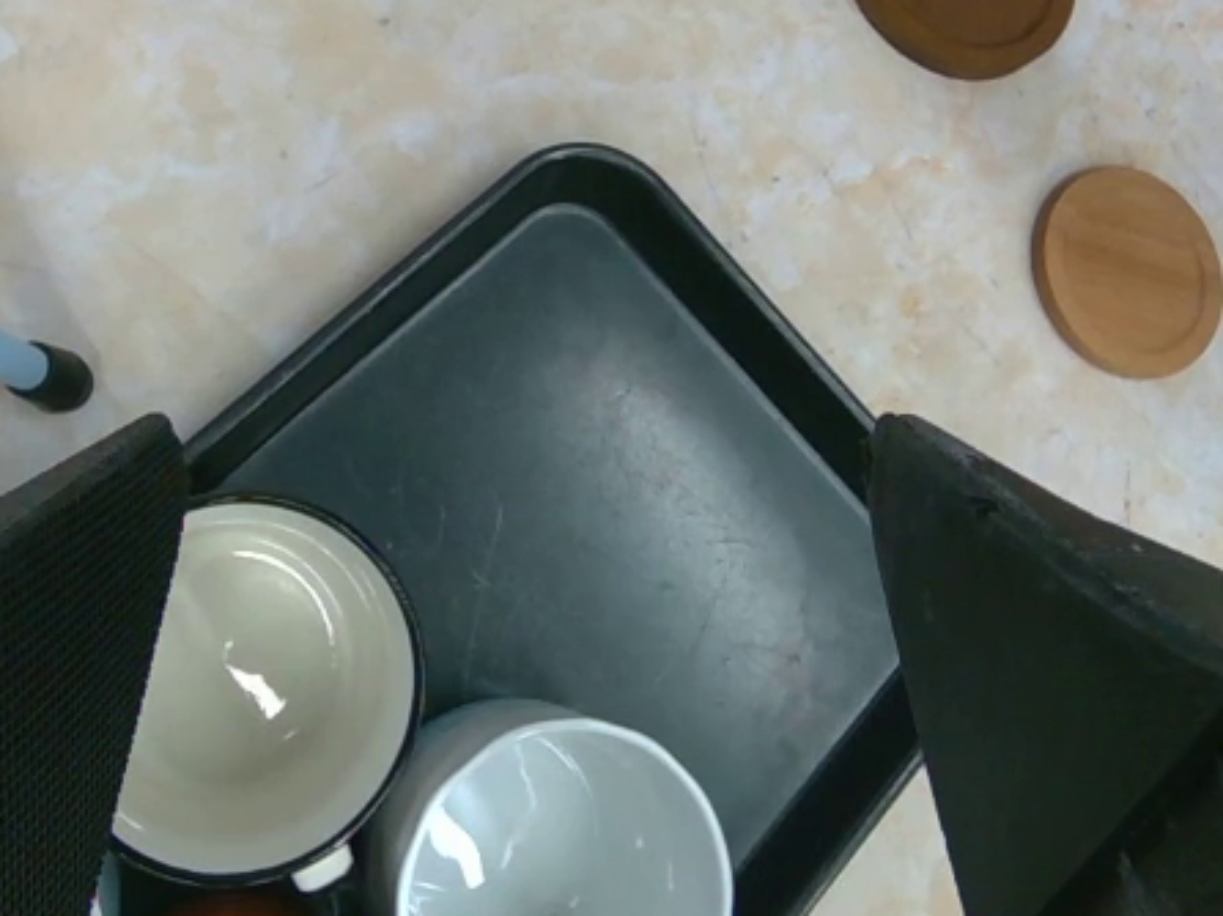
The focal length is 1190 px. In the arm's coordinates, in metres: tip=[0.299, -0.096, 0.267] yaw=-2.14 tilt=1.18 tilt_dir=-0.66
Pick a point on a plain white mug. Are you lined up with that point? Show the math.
Plain white mug: pixel (547, 843)
Spot straight below the gripper: (378, 550)
Error right in the picture ≈ 0.066 m
Error up in the picture ≈ -0.081 m
Picture right, in the arm's axes = (cos(yaw), sin(yaw)) = (cos(-2.14), sin(-2.14)) = (-0.539, -0.842)
Picture up, in the arm's axes = (-sin(yaw), cos(yaw)) = (0.842, -0.539)
Move = error right * picture right + error up * picture up = 0.066 * (-0.539, -0.842) + (-0.081) * (0.842, -0.539) = (-0.104, -0.012) m
Target = tip + move = (0.299, -0.096) + (-0.104, -0.012) = (0.195, -0.108) m
Length of the move = sqrt((-0.104)^2 + (-0.012)^2) = 0.105 m
Lined up (within 0.02 m)? 0.105 >= 0.02, so no
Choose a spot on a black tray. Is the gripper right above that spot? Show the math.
Black tray: pixel (604, 431)
Spot straight below the gripper: (378, 550)
Error right in the picture ≈ 0.088 m
Error up in the picture ≈ 0.052 m
Picture right, in the arm's axes = (cos(yaw), sin(yaw)) = (cos(-2.14), sin(-2.14)) = (-0.539, -0.842)
Picture up, in the arm's axes = (-sin(yaw), cos(yaw)) = (0.842, -0.539)
Move = error right * picture right + error up * picture up = 0.088 * (-0.539, -0.842) + 0.052 * (0.842, -0.539) = (-0.004, -0.102) m
Target = tip + move = (0.299, -0.096) + (-0.004, -0.102) = (0.295, -0.198) m
Length of the move = sqrt((-0.004)^2 + (-0.102)^2) = 0.102 m
Lined up (within 0.02 m)? 0.102 >= 0.02, so no
